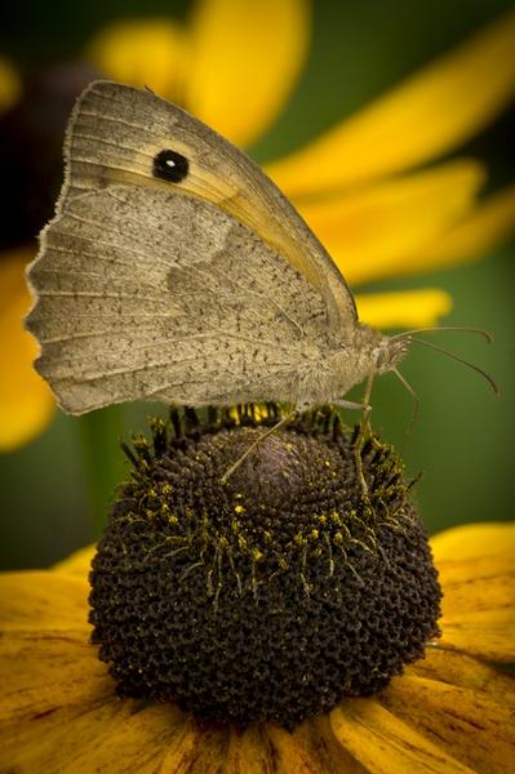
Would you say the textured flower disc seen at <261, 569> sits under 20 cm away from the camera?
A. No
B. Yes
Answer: B
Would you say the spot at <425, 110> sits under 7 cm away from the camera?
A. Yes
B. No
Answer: B
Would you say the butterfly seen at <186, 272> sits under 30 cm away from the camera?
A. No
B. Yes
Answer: B
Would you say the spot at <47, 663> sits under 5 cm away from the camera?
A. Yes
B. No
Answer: B
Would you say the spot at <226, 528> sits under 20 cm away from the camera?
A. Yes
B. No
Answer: A
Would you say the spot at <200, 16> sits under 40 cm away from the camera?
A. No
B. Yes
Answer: B
